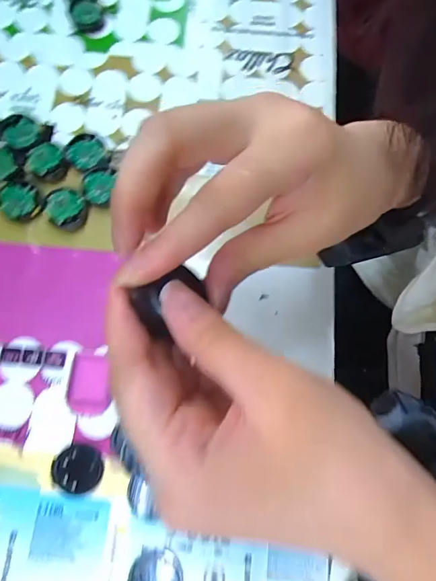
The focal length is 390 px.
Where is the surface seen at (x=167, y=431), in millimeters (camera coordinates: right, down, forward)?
(-14, 40, 109)

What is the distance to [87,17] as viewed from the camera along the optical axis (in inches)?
12.68

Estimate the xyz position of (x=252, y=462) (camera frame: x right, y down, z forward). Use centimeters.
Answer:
(0.9, 4.7, 10.5)

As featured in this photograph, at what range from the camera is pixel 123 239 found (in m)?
0.132

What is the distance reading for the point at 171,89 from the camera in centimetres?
31.7

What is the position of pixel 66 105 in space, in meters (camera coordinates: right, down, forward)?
(-0.121, -0.147, 0.309)

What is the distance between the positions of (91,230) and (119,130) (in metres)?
0.088

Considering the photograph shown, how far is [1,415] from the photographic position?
0.243 m

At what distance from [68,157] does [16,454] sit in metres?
0.204

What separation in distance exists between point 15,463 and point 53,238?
0.146 m

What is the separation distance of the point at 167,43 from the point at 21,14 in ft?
0.428

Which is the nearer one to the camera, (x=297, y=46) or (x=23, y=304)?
(x=23, y=304)

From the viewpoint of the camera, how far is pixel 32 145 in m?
0.288

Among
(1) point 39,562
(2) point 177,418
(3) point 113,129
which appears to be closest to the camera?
(2) point 177,418

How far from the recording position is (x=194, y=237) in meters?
0.127

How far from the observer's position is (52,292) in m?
0.265

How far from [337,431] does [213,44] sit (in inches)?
13.04

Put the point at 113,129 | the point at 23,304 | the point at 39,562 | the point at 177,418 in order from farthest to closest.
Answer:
the point at 113,129, the point at 23,304, the point at 39,562, the point at 177,418

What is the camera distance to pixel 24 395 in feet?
0.810

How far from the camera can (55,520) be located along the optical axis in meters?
0.225

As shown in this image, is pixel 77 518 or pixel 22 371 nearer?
pixel 77 518

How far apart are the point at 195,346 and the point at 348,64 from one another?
0.525 metres
